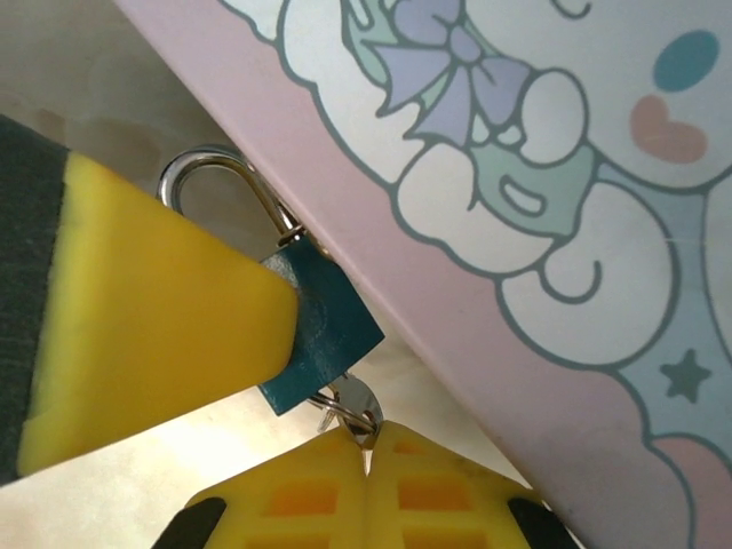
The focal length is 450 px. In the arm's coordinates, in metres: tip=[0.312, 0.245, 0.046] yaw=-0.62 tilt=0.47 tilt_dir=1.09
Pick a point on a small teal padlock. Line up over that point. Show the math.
Small teal padlock: pixel (326, 332)
Spot straight below the gripper: (376, 404)
Gap right in the image: about -0.006 m
Gap up in the image: about 0.026 m
Image right, in the arm's axes = (cos(yaw), sin(yaw)) = (cos(-0.62), sin(-0.62)) = (0.814, -0.581)
Image up, in the arm's axes = (-sin(yaw), cos(yaw)) = (0.581, 0.814)
Move = gap right * image right + gap up * image up = -0.006 * (0.814, -0.581) + 0.026 * (0.581, 0.814) = (0.010, 0.025) m
Target = tip + move = (0.312, 0.245) + (0.010, 0.025) = (0.322, 0.270) m
Distance to move = sqrt(0.010^2 + 0.025^2) = 0.027 m
Lined up to begin with (within 0.02 m)? 0.027 >= 0.02, so no
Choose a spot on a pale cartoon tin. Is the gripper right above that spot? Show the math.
Pale cartoon tin: pixel (515, 229)
Spot straight below the gripper: (376, 404)
Gap right in the image: about 0.019 m
Gap up in the image: about 0.041 m
Image right, in the arm's axes = (cos(yaw), sin(yaw)) = (cos(-0.62), sin(-0.62)) = (0.814, -0.581)
Image up, in the arm's axes = (-sin(yaw), cos(yaw)) = (0.581, 0.814)
Move = gap right * image right + gap up * image up = 0.019 * (0.814, -0.581) + 0.041 * (0.581, 0.814) = (0.039, 0.022) m
Target = tip + move = (0.312, 0.245) + (0.039, 0.022) = (0.351, 0.267) m
Distance to move = sqrt(0.039^2 + 0.022^2) = 0.045 m
Lined up (within 0.02 m)? 0.045 >= 0.02, so no
